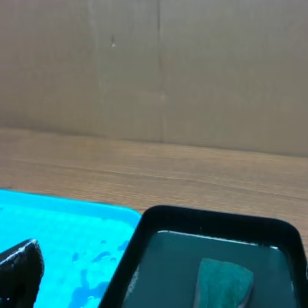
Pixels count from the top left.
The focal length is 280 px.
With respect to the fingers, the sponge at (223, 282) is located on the right.
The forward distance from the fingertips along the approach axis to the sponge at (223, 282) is 4.6 inches.
